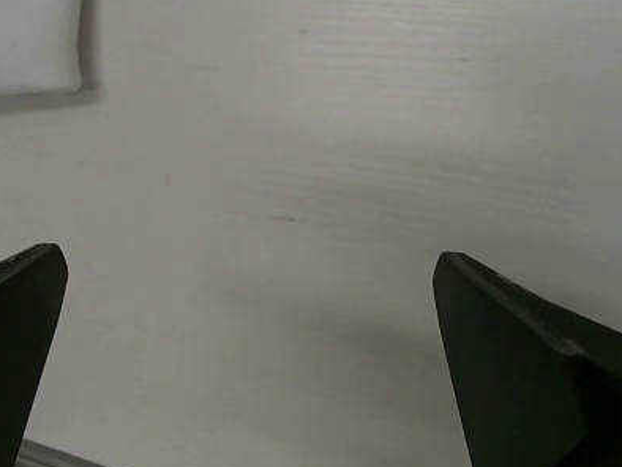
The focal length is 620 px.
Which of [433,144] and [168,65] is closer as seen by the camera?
[433,144]

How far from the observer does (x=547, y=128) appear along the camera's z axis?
0.774 ft

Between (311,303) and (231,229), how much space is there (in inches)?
1.97

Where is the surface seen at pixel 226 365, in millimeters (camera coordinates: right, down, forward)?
(-41, 64, 302)

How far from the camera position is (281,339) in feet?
0.95

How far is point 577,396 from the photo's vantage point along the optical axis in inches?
3.34

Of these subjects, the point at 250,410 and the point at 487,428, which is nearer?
the point at 487,428

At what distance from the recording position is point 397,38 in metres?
0.24

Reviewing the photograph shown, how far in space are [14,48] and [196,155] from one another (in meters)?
0.11

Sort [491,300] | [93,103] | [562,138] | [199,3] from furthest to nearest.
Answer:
[93,103] > [199,3] > [562,138] > [491,300]

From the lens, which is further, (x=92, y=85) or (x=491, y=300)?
(x=92, y=85)

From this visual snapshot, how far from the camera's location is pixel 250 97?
0.27m

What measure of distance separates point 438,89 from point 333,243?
7.8cm

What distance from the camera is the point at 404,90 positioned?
248 millimetres

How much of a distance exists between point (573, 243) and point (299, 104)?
0.12 m

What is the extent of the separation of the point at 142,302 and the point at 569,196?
0.20 metres

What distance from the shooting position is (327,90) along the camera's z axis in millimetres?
257

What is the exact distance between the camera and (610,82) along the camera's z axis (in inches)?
8.90

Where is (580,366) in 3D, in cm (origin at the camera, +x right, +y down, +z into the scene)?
(3.5, 1.7, 8.4)

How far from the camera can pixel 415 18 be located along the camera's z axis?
241mm

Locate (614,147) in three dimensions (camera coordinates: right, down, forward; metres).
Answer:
(0.111, -0.032, 0.230)

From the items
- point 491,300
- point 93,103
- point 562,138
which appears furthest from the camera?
point 93,103

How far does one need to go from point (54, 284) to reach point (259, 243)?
0.14 meters
